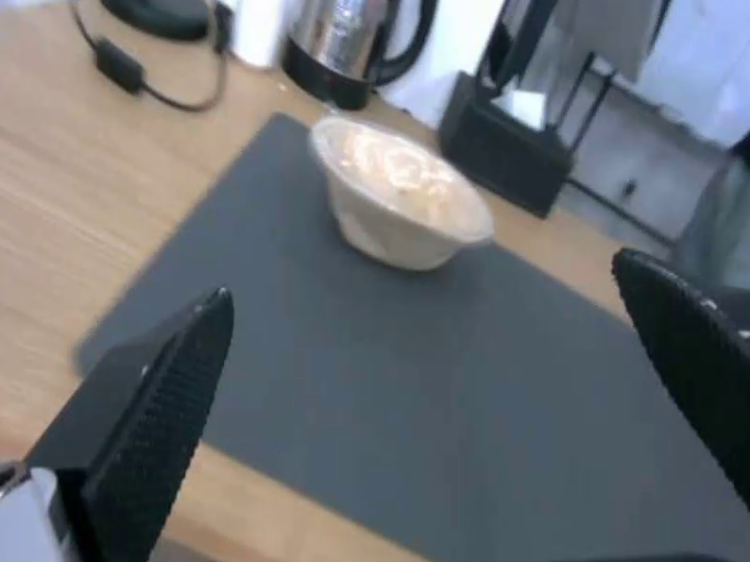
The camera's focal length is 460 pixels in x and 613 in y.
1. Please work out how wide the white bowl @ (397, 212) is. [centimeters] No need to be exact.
17
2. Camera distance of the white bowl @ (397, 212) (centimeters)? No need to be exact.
42
